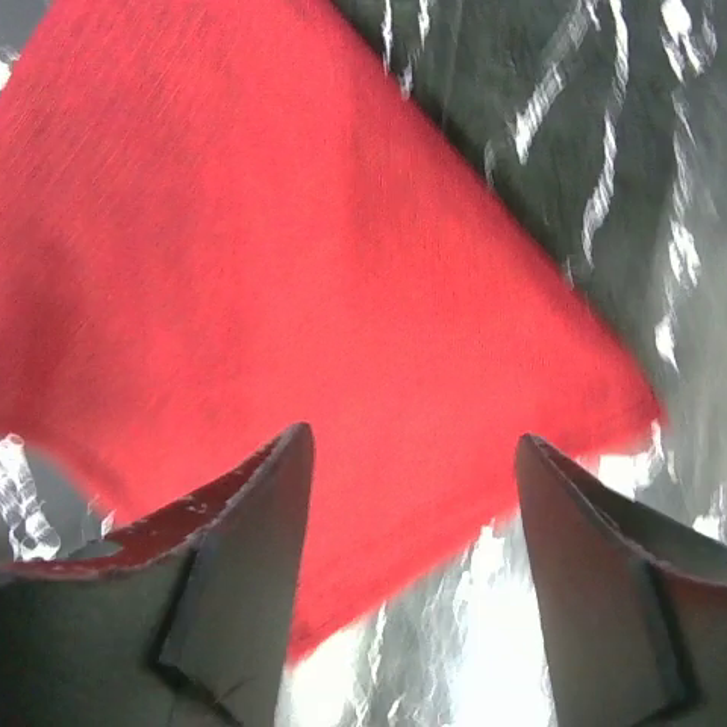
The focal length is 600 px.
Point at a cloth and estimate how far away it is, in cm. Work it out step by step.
Pixel: (206, 241)
Edges: (17, 66), (438, 559)
Span in pixels = √((438 − 17)² + (559 − 66)²) = 648 px
Physical span ≈ 27.5 cm
Depth = focal length × physical span / span in pixels = 600 × 27.5 / 648 = 25.5 cm
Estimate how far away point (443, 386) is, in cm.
24.3
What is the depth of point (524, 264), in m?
0.22
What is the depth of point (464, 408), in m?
0.24
